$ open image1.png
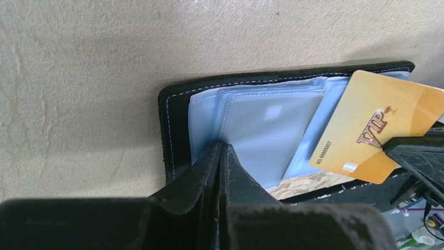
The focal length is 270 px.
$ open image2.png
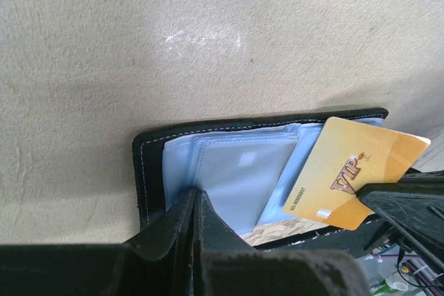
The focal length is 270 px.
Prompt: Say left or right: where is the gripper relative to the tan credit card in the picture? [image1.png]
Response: Left

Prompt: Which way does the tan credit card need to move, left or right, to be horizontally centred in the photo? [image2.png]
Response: Left

